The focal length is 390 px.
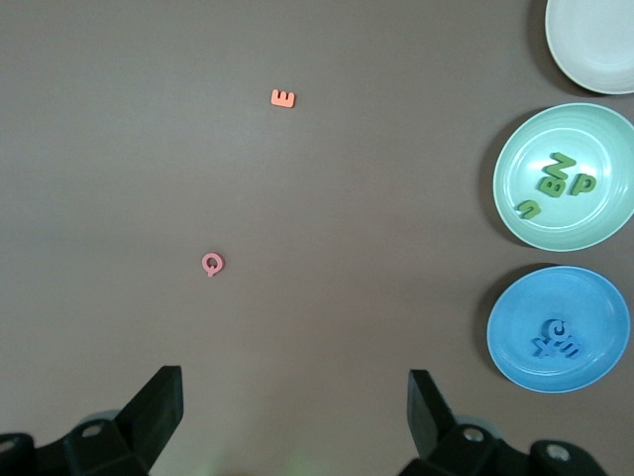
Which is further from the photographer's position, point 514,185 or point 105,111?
point 105,111

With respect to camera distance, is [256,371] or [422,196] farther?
[256,371]

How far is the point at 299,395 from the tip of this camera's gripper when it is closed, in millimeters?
511

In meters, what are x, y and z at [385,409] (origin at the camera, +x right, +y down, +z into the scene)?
(0.108, 0.274, 0.628)

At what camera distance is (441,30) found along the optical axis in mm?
515

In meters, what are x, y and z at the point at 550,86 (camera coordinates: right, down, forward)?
(0.312, -0.211, 0.516)

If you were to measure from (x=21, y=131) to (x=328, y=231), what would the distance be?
50.3cm

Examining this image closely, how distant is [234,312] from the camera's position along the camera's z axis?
62.0 cm

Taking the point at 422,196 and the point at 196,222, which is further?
the point at 196,222

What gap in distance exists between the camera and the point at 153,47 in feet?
1.812

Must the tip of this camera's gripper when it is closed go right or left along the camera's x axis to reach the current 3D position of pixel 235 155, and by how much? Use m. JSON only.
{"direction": "left", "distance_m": 0.116}

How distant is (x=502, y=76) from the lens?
0.519m

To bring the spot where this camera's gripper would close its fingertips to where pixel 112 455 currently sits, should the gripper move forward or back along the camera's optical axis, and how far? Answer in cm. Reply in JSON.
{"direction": "back", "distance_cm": 7.3}

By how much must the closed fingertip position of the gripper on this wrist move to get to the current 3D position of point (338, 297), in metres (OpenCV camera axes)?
(0.039, 0.023, 0.435)

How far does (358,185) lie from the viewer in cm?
56.4

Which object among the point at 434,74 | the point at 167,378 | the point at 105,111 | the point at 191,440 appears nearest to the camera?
the point at 167,378

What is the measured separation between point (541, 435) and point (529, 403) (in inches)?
2.44

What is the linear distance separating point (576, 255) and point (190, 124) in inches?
23.54

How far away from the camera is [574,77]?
0.494 meters

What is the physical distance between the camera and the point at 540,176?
534mm

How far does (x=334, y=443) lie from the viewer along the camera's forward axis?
64.9 centimetres

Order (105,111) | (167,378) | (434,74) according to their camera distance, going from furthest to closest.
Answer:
(105,111), (434,74), (167,378)

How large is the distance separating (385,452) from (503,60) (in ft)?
2.062

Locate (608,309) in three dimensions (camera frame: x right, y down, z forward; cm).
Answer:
(42.2, 9.9, 55.6)

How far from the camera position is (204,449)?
2.212 feet

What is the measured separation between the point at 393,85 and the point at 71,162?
503 millimetres

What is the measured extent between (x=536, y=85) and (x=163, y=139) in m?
0.536
